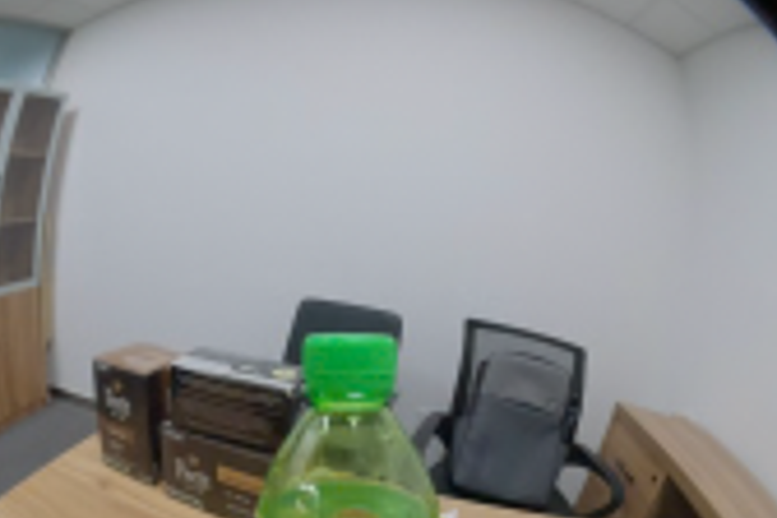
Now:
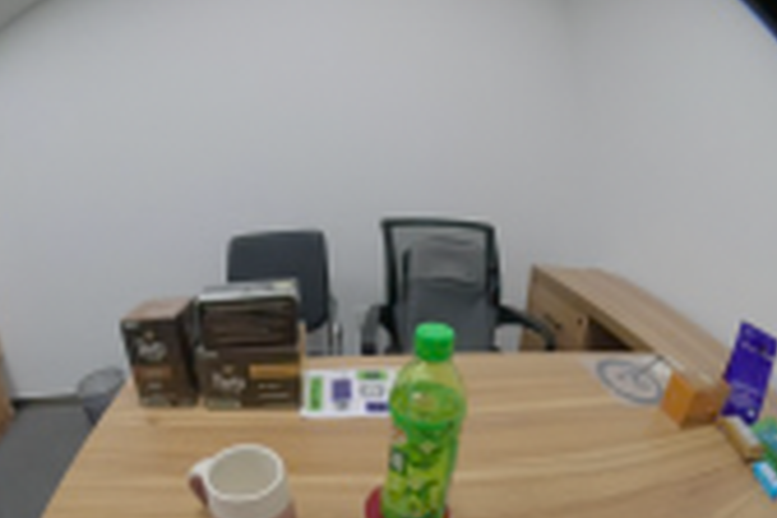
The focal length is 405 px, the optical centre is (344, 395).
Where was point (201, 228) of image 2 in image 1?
[277, 281]
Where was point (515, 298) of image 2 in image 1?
[591, 437]
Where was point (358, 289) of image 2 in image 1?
[426, 388]
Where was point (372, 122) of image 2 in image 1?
[478, 208]
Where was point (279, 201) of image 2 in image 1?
[364, 273]
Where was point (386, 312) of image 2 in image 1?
[446, 423]
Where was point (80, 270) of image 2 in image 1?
[148, 287]
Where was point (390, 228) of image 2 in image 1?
[474, 329]
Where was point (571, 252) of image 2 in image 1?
[657, 392]
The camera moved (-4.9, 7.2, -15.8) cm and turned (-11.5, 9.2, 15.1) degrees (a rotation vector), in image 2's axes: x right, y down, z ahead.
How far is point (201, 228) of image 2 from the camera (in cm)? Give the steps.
Same point in image 1: (277, 281)
Lens distortion: too large to triangulate
Estimated depth ≈ 158.7 cm
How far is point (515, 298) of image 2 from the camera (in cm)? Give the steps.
Same point in image 1: (591, 437)
Lens distortion: too large to triangulate
Estimated depth ≈ 183.4 cm
